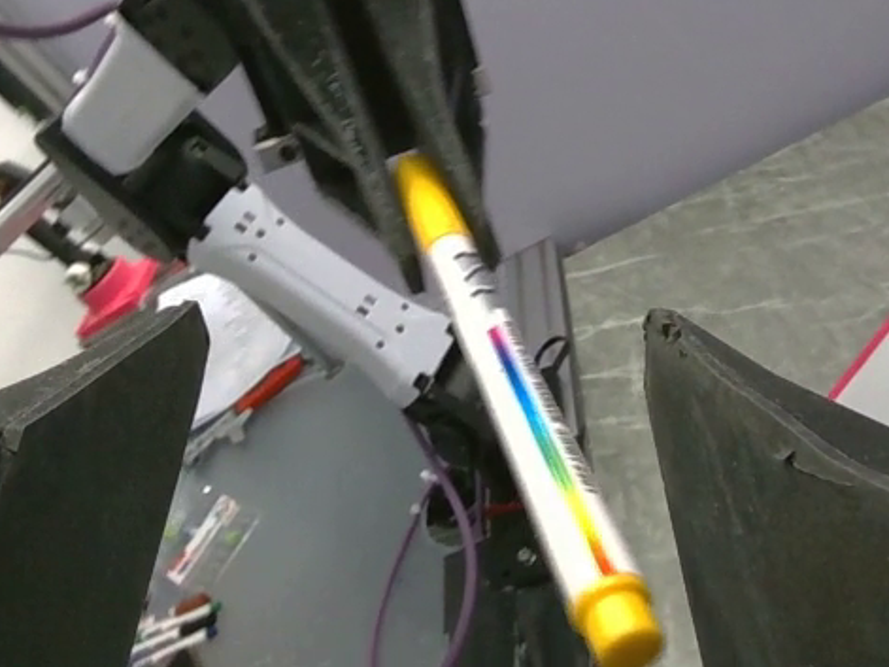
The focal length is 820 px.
**can u tell if the marker at pixel (599,582) is left or right of gripper
Reply in plain English.**
Right, that's it.

